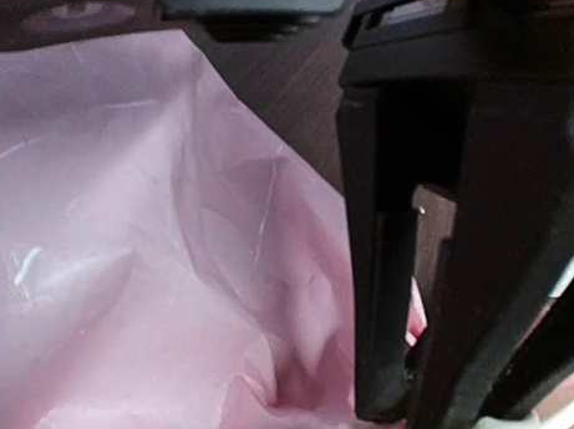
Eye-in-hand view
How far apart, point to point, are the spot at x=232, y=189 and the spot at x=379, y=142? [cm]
6.8 centimeters
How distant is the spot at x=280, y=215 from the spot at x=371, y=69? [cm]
6.7 centimeters
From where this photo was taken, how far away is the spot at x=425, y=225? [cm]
19.2 centimeters
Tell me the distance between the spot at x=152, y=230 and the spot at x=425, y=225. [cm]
14.5 centimeters
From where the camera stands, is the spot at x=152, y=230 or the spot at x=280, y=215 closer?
The spot at x=152, y=230
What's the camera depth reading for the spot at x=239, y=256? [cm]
12.1 centimeters
